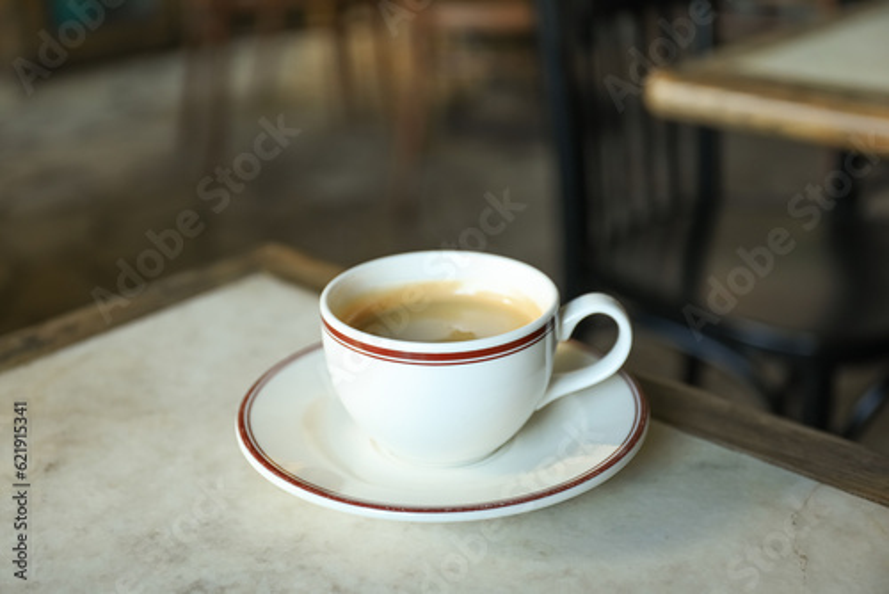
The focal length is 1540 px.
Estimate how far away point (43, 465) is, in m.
0.60
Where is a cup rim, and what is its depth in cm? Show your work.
Location: (438, 347)
Edge pixels: (322, 321), (553, 321)
Span in pixels = 553 - 322 = 231 px
True span ≈ 8.1 cm
Distance from the camera = focal length · true span / span in pixels = 1540 · 8.1 / 231 = 54.0 cm
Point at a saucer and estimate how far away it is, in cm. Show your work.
Location: (411, 491)
Edge pixels: (240, 445), (639, 449)
Span in pixels = √((639 - 240)² + (449 - 445)²) = 399 px
True span ≈ 14.6 cm
Distance from the camera = focal length · true span / span in pixels = 1540 · 14.6 / 399 = 56.4 cm
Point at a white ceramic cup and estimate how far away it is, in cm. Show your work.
Location: (456, 372)
Edge pixels: (331, 372), (630, 340)
Span in pixels = √((630 - 331)² + (372 - 340)²) = 301 px
True span ≈ 10.7 cm
Distance from the camera = focal length · true span / span in pixels = 1540 · 10.7 / 301 = 54.7 cm
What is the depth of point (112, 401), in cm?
64.8
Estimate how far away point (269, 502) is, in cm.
56.8
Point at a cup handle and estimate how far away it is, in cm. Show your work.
Location: (603, 363)
Edge pixels: (541, 408), (610, 297)
Span in pixels = √((610 - 541)² + (408 - 297)²) = 131 px
True span ≈ 4.9 cm
Distance from the camera = focal length · true span / span in pixels = 1540 · 4.9 / 131 = 57.6 cm
